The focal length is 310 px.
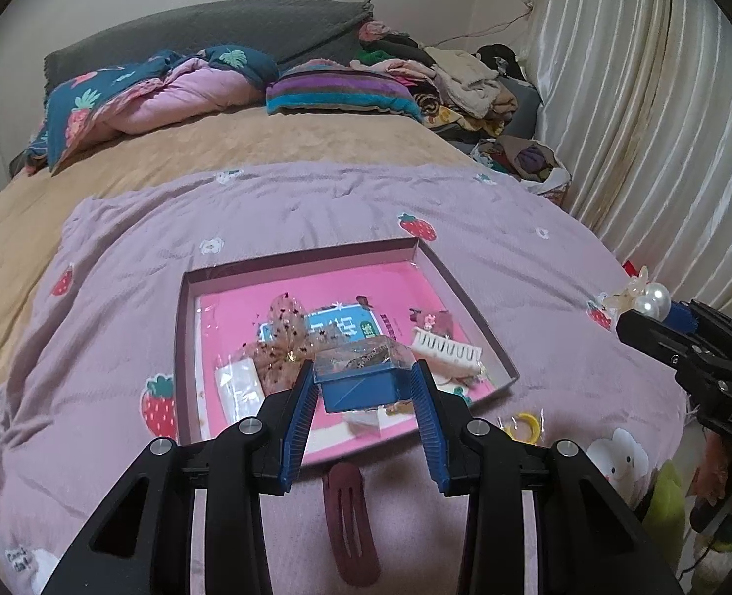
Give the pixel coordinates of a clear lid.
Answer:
[364,357]

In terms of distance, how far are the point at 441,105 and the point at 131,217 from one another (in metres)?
1.59

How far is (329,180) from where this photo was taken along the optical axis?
0.54 m

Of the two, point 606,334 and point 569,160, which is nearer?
point 606,334

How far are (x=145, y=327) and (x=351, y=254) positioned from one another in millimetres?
263

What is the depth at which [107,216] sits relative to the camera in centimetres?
37.7

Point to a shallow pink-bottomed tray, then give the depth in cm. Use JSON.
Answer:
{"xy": [463, 301], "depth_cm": 33.9}

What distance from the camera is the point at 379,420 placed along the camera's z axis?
25.8 centimetres

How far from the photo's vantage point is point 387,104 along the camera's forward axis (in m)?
1.01

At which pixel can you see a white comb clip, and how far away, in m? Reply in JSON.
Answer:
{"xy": [444, 350], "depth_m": 0.277}

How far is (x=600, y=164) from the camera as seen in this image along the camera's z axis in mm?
1119

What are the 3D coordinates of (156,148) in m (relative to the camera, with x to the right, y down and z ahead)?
(-0.624, -0.445, 0.670)

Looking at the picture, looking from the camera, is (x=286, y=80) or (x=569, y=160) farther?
(x=569, y=160)

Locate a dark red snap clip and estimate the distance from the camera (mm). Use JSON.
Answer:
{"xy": [350, 520], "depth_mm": 188}

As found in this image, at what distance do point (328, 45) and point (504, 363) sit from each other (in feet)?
6.54

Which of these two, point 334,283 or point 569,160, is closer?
point 334,283

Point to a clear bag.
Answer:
[524,423]

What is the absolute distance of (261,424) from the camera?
0.08m

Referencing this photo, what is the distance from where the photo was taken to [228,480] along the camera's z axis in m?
0.06

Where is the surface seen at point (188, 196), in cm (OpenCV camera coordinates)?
(-30.9, -17.7, 44.8)

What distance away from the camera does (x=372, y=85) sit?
0.97 meters

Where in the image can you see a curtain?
(660, 129)

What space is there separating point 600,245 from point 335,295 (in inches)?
23.19
